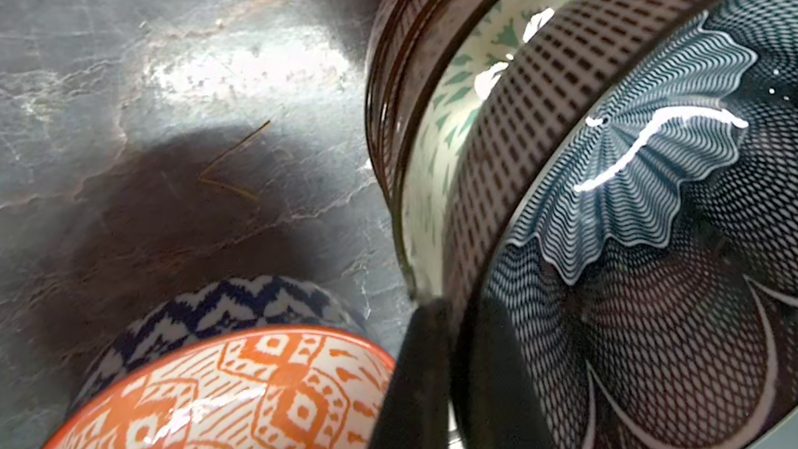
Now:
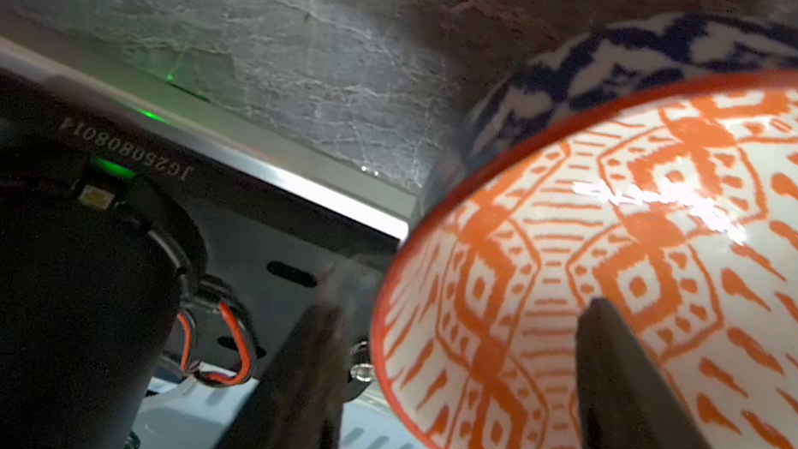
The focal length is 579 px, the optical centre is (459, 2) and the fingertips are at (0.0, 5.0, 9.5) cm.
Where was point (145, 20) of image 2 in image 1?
out of view
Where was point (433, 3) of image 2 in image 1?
[48, 370]
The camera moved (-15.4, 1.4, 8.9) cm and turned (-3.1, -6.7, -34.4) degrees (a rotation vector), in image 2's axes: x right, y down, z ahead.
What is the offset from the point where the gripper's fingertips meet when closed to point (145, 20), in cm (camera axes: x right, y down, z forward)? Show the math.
Match in image 1: out of view, so can't triangulate
Estimated depth ≈ 13.6 cm
Right of the camera = (x - centre x) × depth / focal length = (145 - 459) × 13.6 / 579 = -7.4 cm
Down from the camera = (y - centre y) × depth / focal length = (20 - 2) × 13.6 / 579 = 0.4 cm
From the fingertips = (right, down, depth) - fingertips = (-7.4, 0.4, 13.6) - (0.0, 5.0, 9.5) = (-7.4, -4.6, 4.1) cm
Is that point where the fingertips would close? no
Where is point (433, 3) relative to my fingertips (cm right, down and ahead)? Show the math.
Match in image 1: (48, 370)
Lens distortion: small
Corrected for the turn = (48, 370) rotated by (3.1, 6.7, 34.4) degrees = (37, 57)
Disparity in x = 37 - 433 = -396 px
Pixels from centre = 37 - 459 = -422 px
Depth = (focal length × move right - pixels from centre × move ahead) / disparity = (579 × (-15.4) - (-422) × 8.9) / (-396) = (-8916.6 - (-3755.8)) / (-396) = -5160.8 / (-396) = 13.0 cm
Right of the camera = (x - centre x) × depth / focal length = (433 - 459) × 13.0 / 579 = -0.6 cm
Down from the camera = (y - centre y) × depth / focal length = (3 - 2) × 13.0 / 579 = 0.0 cm
From the fingertips = (right, down, depth) - fingertips = (-0.6, 0.0, 13.0) - (0.0, 5.0, 9.5) = (-0.6, -5.0, 3.5) cm
Is that point where the fingertips would close? no
